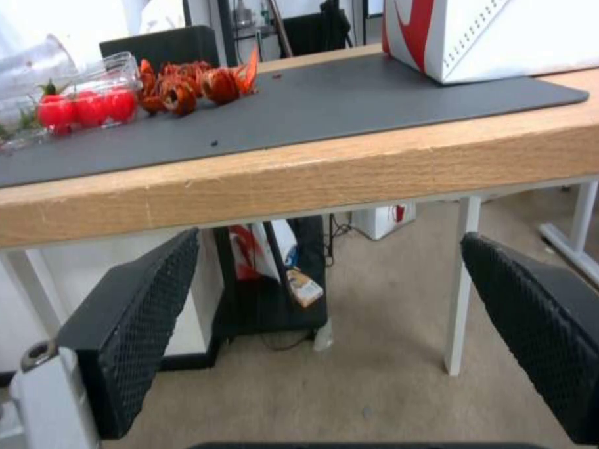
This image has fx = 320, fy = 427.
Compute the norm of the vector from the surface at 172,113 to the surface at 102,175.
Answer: 15.3 cm
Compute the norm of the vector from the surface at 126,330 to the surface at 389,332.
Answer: 118.1 cm
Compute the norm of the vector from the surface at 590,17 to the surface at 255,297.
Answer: 116.3 cm
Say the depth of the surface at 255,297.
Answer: 128.1 cm
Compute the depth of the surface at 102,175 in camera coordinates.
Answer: 21.4 cm
